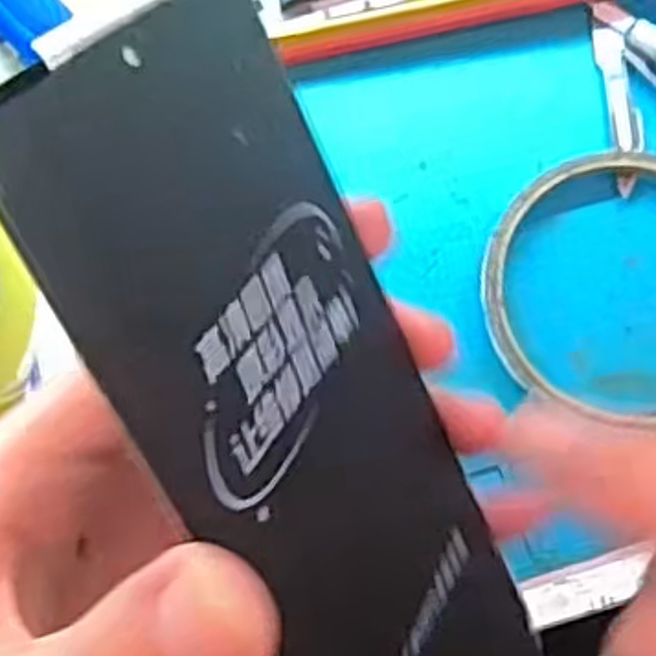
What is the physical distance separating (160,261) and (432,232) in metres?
0.182

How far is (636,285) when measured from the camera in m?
0.317

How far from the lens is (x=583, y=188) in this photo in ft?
1.047

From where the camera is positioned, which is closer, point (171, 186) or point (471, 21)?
point (171, 186)

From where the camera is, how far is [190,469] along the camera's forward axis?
0.476 ft

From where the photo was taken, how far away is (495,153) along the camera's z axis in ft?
1.068

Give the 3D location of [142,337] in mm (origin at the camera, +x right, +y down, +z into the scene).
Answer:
(-25, 1, 141)

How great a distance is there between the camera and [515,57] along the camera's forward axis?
0.335 meters

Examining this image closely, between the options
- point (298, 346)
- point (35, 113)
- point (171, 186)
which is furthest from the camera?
point (298, 346)

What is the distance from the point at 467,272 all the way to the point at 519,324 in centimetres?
2.1

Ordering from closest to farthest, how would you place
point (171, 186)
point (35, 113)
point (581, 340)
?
1. point (35, 113)
2. point (171, 186)
3. point (581, 340)

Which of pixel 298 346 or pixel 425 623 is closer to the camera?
pixel 298 346

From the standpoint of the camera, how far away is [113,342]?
0.448ft

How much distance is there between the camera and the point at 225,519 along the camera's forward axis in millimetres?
149

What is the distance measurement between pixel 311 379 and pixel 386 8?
18.7 cm

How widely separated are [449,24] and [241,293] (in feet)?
0.654

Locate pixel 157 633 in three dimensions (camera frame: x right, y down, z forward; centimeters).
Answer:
(-2.4, 4.2, 14.3)

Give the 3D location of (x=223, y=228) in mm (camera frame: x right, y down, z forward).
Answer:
(-16, -15, 159)

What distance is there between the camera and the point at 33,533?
0.618ft

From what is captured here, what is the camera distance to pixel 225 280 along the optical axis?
157 mm

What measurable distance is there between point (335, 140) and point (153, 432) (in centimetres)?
19.7

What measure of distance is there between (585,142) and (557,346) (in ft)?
0.211

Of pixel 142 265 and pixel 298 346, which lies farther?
pixel 298 346
